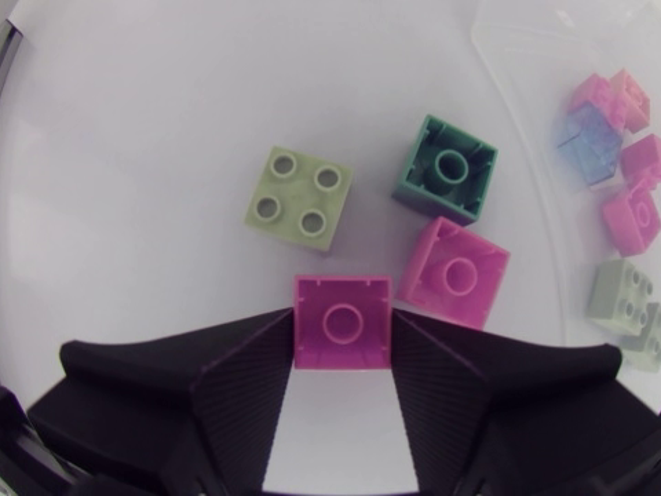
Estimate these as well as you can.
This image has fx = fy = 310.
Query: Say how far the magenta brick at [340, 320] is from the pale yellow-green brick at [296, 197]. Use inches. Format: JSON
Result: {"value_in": 1.7}
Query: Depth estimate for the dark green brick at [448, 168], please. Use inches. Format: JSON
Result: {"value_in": 4.4}
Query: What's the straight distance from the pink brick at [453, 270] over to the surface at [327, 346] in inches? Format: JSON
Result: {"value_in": 2.0}
